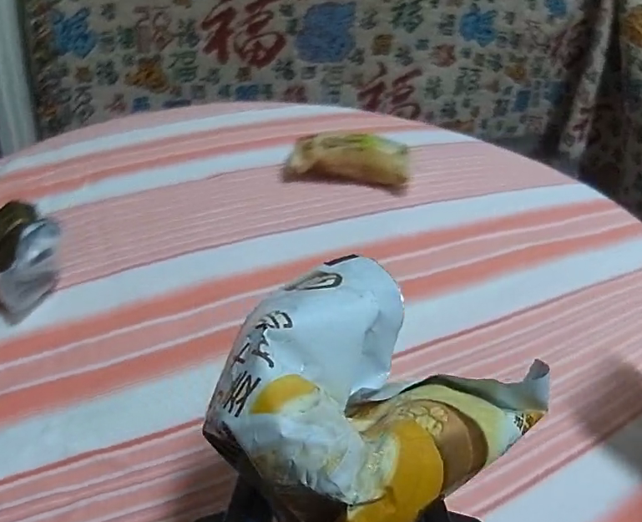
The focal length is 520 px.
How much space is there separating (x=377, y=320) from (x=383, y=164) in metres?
0.250

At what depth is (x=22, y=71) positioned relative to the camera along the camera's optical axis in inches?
23.41

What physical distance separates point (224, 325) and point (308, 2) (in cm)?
59.1

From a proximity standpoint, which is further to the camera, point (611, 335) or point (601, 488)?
point (611, 335)

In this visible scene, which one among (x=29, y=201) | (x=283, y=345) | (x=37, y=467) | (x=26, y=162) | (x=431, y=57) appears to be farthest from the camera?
(x=431, y=57)

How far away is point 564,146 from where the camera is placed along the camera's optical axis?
3.009ft

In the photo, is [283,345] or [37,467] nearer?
[283,345]

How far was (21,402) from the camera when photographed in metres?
0.192

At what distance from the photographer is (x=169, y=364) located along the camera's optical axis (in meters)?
0.216

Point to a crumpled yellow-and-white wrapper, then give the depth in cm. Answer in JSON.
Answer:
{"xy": [339, 425], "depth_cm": 8.3}

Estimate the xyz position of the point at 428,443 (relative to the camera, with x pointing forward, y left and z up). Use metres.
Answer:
(0.086, -0.019, -0.032)

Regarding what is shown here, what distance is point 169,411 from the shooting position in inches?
7.71

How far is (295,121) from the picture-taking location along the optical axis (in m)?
0.435

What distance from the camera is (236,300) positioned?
0.251 metres

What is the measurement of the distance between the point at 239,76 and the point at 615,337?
0.626 metres

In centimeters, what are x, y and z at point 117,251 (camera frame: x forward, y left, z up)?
(27.8, 11.4, 0.8)

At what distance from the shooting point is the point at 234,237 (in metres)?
0.292

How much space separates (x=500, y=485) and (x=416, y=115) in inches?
29.86
